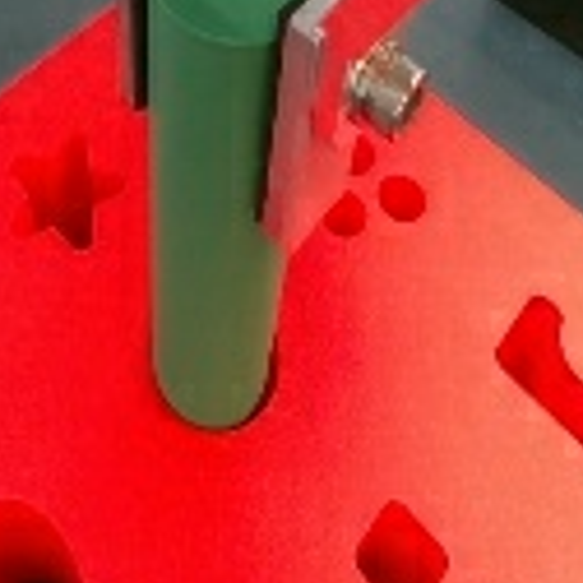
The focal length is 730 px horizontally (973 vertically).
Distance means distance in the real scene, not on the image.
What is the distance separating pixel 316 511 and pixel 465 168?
10.4cm

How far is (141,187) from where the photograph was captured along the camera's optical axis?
22.6 cm

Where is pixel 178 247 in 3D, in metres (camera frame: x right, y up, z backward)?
(-0.024, 0.007, -0.151)

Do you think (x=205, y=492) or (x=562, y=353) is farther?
(x=562, y=353)

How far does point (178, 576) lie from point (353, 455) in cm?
5.2

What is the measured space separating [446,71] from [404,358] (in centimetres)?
16.1

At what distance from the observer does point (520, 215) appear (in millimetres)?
239

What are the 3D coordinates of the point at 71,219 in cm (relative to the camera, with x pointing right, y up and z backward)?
(-7.7, 1.9, -24.5)

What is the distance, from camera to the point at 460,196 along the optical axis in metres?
0.240

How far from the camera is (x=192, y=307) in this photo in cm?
16.1

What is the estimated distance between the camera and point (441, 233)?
0.760 feet

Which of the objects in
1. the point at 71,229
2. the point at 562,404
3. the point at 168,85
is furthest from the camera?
the point at 71,229

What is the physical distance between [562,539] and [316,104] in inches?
4.72

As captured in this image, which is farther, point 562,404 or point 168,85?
point 562,404

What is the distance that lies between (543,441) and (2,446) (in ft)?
0.470

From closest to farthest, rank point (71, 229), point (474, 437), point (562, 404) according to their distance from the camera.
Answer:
point (474, 437) → point (562, 404) → point (71, 229)

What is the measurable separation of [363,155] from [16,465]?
134 millimetres

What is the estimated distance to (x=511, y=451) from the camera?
0.663 feet

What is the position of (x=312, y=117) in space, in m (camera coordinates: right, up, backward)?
(0.003, 0.021, -0.119)

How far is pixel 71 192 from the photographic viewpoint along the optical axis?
0.789 feet

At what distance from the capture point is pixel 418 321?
21.6cm

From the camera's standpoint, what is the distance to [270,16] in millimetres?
121

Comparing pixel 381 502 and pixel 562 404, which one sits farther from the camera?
pixel 562 404
